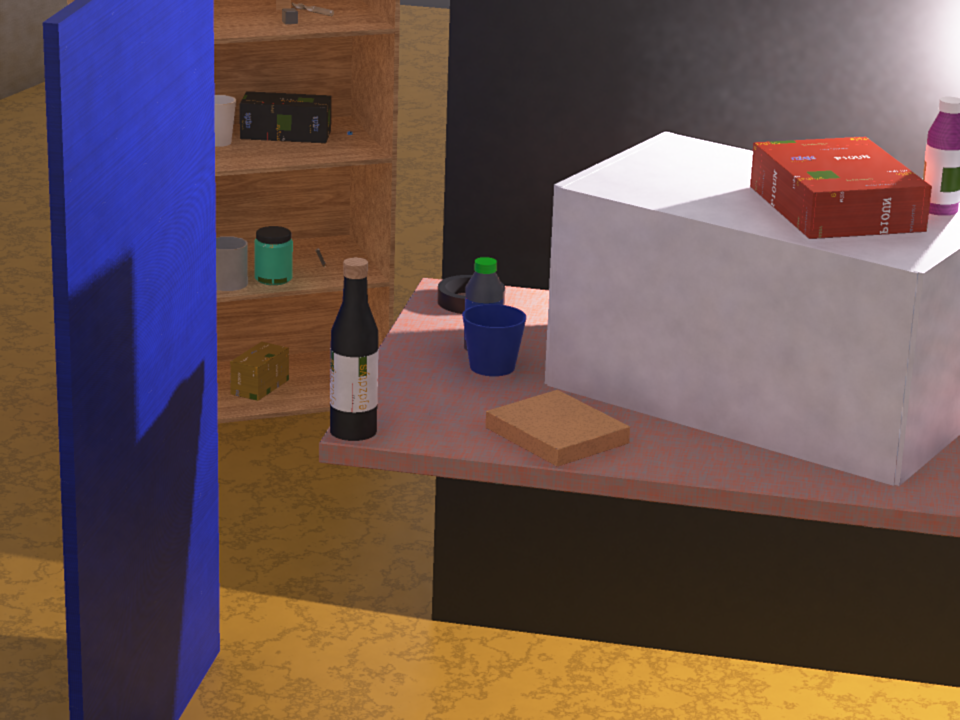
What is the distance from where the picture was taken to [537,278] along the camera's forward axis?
3.725m

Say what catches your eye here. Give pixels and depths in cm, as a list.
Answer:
- box (557, 427): 300.6 cm

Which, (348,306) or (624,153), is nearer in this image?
(348,306)

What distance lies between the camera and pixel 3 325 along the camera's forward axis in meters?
5.130

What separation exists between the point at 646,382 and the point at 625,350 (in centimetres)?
5.0

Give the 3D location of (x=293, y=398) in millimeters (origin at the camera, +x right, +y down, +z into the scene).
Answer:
(-378, 78, 4802)

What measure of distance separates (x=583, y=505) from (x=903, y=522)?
103.5 centimetres

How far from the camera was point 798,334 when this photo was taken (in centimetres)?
294.7

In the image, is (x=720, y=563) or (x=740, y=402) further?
(x=720, y=563)

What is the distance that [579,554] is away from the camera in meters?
3.895

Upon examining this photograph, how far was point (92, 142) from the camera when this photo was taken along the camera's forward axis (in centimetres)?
300.7

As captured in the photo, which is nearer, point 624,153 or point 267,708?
point 624,153

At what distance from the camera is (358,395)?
298.1 cm

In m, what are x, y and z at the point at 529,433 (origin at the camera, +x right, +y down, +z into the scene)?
(0.062, 0.093, 2.986)

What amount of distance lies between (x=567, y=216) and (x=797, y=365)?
1.194ft

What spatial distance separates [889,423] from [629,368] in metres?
0.368

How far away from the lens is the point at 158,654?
139.23 inches

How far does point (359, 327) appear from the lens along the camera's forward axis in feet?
9.684
